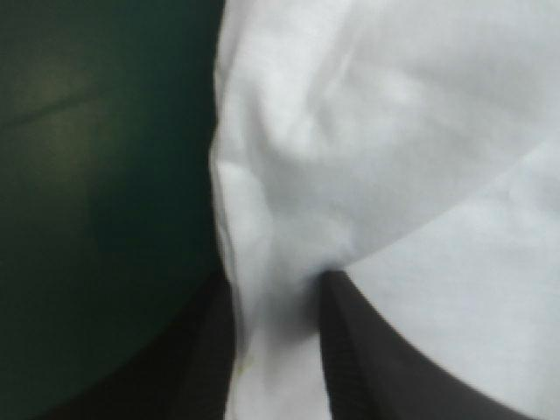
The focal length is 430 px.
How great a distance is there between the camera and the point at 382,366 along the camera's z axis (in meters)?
0.073

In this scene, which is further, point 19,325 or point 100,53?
point 19,325

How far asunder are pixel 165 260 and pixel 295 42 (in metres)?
0.067

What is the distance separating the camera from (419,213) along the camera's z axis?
0.113 m

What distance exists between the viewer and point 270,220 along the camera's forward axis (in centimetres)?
11.3

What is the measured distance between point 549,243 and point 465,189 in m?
0.028

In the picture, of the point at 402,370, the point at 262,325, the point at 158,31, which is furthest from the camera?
the point at 262,325

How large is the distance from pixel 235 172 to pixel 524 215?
77 millimetres

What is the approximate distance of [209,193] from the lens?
4.39 inches

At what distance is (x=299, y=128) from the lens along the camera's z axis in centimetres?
10.6

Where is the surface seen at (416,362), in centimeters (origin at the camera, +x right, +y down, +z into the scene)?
(2.4, 3.0, 7.5)

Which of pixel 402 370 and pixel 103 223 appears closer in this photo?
pixel 402 370

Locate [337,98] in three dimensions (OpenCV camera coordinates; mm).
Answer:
(15, -22, 105)

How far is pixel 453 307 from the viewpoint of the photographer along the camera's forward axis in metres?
0.122

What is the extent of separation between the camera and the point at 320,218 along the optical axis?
0.112 metres

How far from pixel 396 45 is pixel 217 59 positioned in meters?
0.042

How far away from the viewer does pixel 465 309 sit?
121mm

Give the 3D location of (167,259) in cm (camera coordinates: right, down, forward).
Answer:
(-3.0, 2.0, 11.9)

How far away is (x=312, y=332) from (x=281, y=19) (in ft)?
0.281

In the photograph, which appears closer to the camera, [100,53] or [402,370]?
[402,370]

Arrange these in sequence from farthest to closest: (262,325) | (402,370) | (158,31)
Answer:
(262,325), (158,31), (402,370)

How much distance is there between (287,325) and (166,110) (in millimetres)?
68

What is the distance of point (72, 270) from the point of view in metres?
0.120
